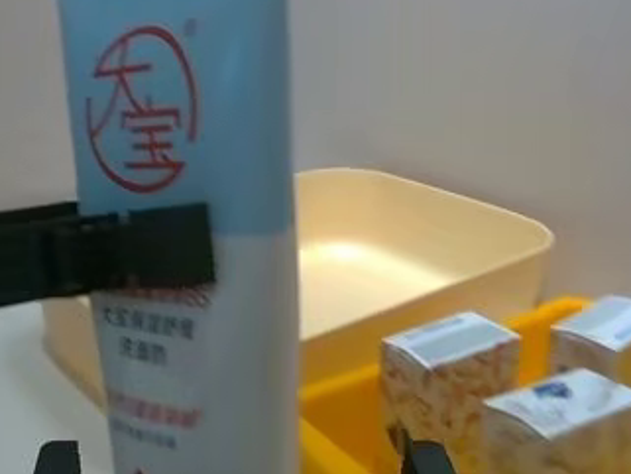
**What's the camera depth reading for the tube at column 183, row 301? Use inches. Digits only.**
6.9

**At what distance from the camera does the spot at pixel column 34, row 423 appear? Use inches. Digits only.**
18.8

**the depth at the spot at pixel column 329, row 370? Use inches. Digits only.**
18.0

